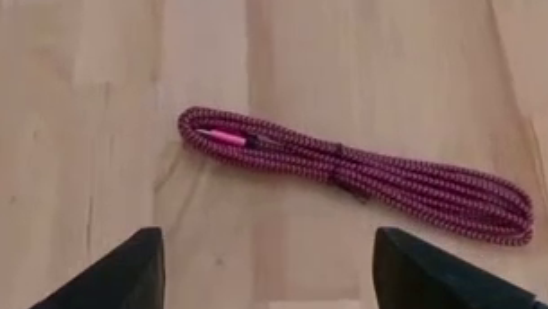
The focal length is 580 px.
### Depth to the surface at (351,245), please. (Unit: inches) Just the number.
10.6

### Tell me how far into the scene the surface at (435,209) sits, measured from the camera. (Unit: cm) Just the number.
27.2

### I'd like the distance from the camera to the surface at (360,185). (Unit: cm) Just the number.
27.2

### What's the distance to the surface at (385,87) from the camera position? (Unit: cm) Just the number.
30.8

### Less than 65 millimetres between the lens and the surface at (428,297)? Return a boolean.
false

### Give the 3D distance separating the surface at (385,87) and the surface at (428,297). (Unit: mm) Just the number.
232

